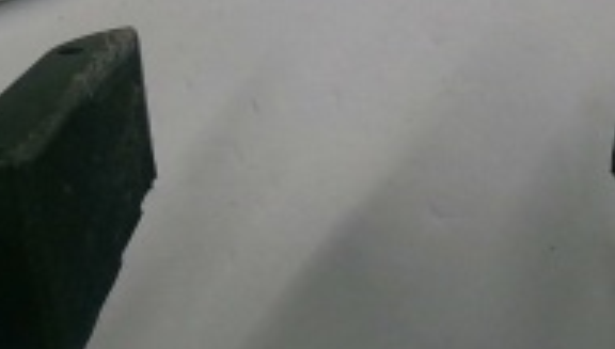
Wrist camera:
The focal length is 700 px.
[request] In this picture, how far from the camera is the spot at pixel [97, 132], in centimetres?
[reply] about 9.2cm
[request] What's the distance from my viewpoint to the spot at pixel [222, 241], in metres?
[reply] about 0.129m
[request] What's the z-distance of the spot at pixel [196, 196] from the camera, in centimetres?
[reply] about 13.5cm
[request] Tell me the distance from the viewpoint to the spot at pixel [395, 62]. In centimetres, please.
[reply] about 13.3cm
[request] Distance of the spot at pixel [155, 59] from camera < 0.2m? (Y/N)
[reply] Y
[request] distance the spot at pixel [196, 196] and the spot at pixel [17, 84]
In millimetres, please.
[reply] about 49mm
